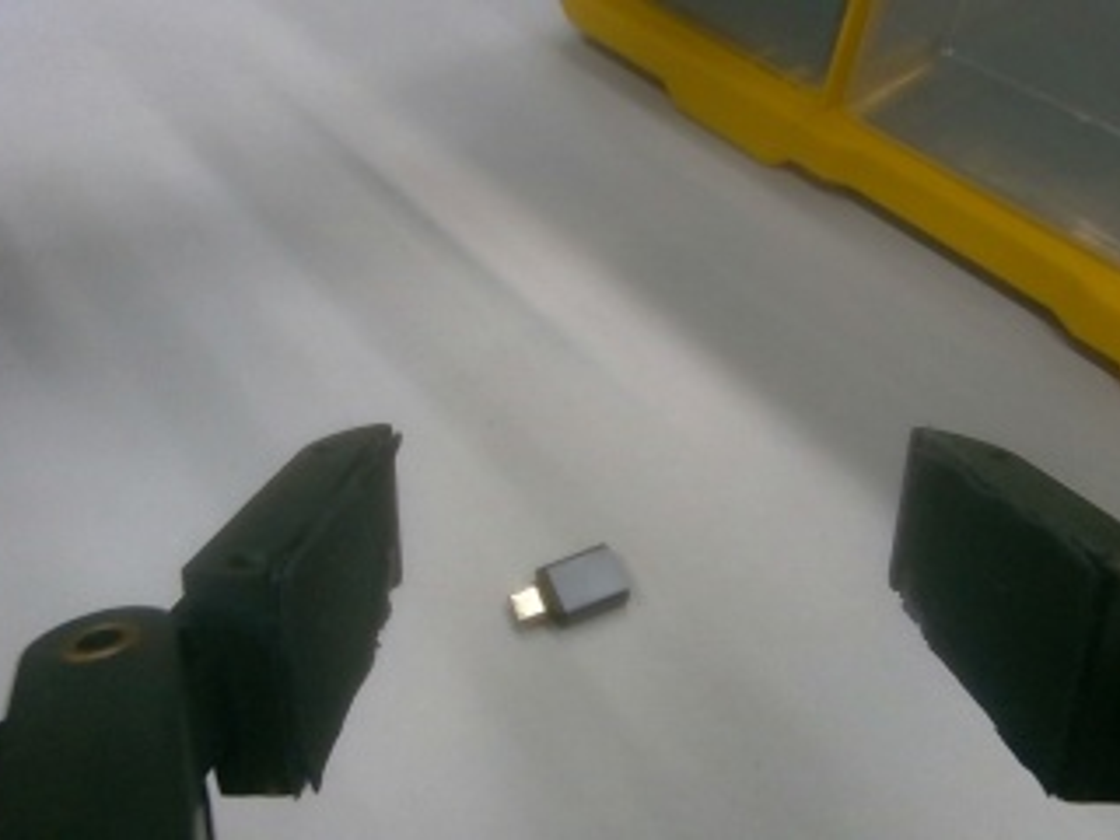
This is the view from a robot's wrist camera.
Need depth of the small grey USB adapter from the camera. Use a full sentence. The distance between the lens and the small grey USB adapter is 18.0 centimetres.
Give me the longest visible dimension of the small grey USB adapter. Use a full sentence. Measured end to end, the small grey USB adapter is approximately 2.8 centimetres.
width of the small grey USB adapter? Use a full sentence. The small grey USB adapter has a width of 1.4 centimetres.
